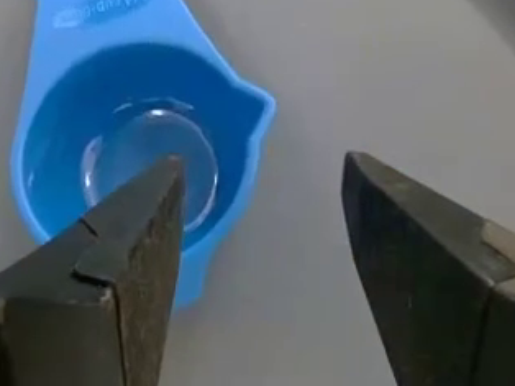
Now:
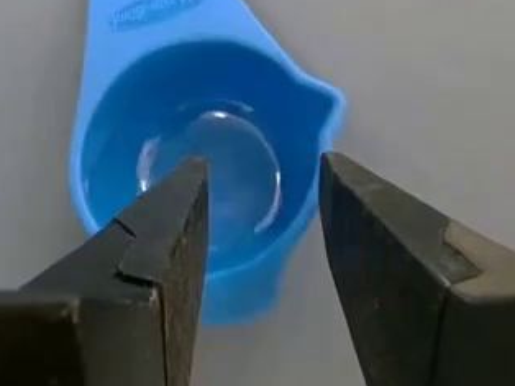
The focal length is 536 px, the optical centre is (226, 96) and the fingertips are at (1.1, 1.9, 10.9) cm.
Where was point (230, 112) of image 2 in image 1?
[170, 110]
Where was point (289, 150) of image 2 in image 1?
[225, 148]
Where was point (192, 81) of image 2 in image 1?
[134, 81]
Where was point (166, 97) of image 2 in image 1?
[104, 99]
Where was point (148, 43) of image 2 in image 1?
[92, 45]
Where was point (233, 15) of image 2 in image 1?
[175, 18]
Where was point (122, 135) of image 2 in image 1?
[65, 133]
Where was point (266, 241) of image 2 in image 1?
[193, 239]
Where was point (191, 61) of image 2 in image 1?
[132, 62]
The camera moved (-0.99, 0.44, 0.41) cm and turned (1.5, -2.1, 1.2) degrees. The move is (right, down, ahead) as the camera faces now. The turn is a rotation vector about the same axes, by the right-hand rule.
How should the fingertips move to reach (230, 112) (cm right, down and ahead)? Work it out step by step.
Same point in image 1: (170, 110)
Lens distortion: small
Corrected for the turn = (170, 110) rotated by (-1.5, 2.1, -1.2) degrees = (190, 125)
Parallax in x = 190 - 230 = -40 px
Pixels from centre = 190 - 226 = -36 px
Depth = (focal length × move right - pixels from centre × move ahead) / parallax = (536 × (-0.99) - (-36) × 0.41) / (-40) = (-530.64 - (-14.76)) / (-40) = -515.88 / (-40) = 12.9 cm
Right of the camera = (x - centre x) × depth / focal length = (230 - 226) × 12.9 / 536 = 0.1 cm
Down from the camera = (y - centre y) × depth / focal length = (112 - 96) × 12.9 / 536 = 0.4 cm
Offset = (right, down, depth) - fingertips = (0.1, 0.4, 12.9) - (1.1, 1.9, 10.9) = (-1.0, -1.5, 2.0) cm
Would the fingertips close on that exact spot? no
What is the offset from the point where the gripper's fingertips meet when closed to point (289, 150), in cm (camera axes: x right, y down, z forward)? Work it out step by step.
Same point in image 1: (225, 148)
Lens distortion: small
Corrected for the turn = (225, 148) rotated by (-1.5, 2.1, -1.2) degrees = (246, 162)
Parallax in x = 246 - 289 = -43 px
Pixels from centre = 246 - 226 = 20 px
Depth = (focal length × move right - pixels from centre × move ahead) / parallax = (536 × (-0.99) - 20 × 0.41) / (-43) = (-530.64 - 8.2) / (-43) = -538.84 / (-43) = 12.5 cm
Right of the camera = (x - centre x) × depth / focal length = (289 - 226) × 12.5 / 536 = 1.5 cm
Down from the camera = (y - centre y) × depth / focal length = (150 - 96) × 12.5 / 536 = 1.3 cm
Offset = (right, down, depth) - fingertips = (1.5, 1.3, 12.5) - (1.1, 1.9, 10.9) = (0.4, -0.6, 1.6) cm
Would the fingertips close on that exact spot? no
